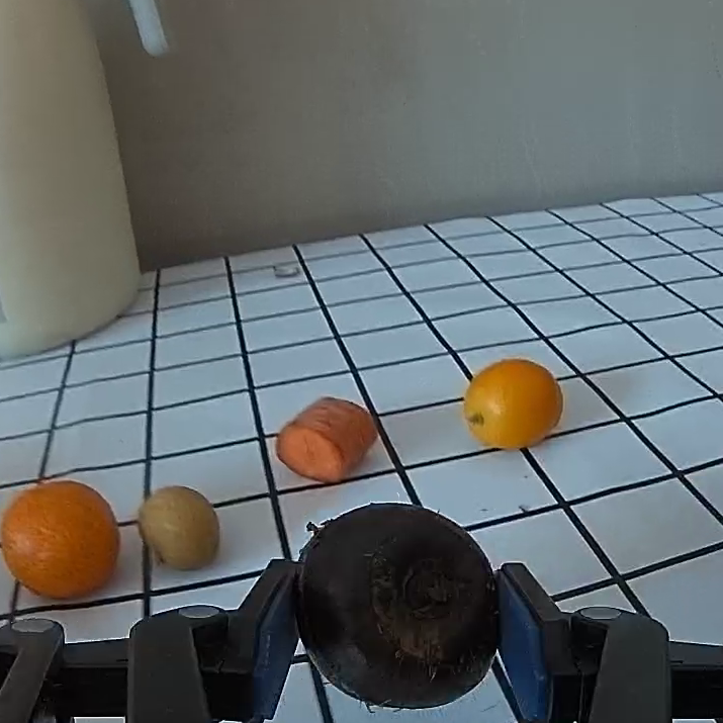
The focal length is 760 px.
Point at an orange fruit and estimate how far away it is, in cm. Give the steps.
Position in the image: (514, 399)
Opposite edges: (463, 403), (562, 403)
Size in pixels = 562 - 463 = 99 px
Real size ≈ 3.7 cm
Distance = focal length × real size / size in pixels = 760 × 3.7 / 99 = 28.4 cm
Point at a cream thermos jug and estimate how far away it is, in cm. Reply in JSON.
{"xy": [3, 117], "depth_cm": 32.6}
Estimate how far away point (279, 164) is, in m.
0.50
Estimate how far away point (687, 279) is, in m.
0.42
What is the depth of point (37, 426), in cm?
31.9
